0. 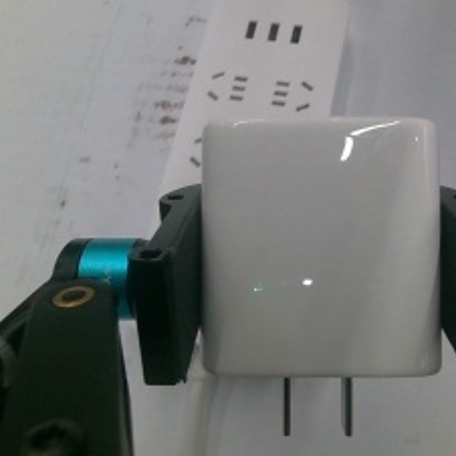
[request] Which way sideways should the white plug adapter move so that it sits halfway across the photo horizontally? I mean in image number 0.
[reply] left
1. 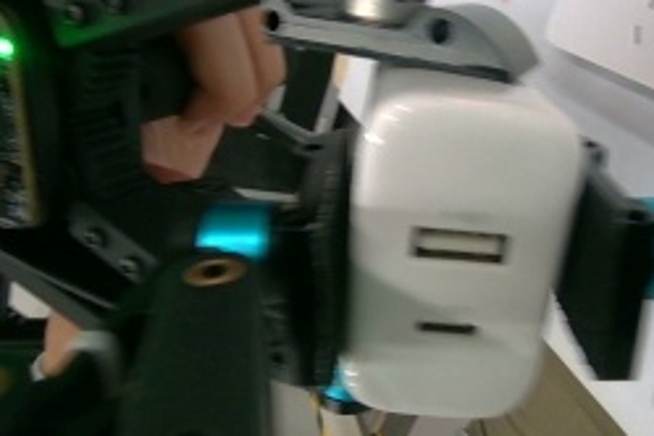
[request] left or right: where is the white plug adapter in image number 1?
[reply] right
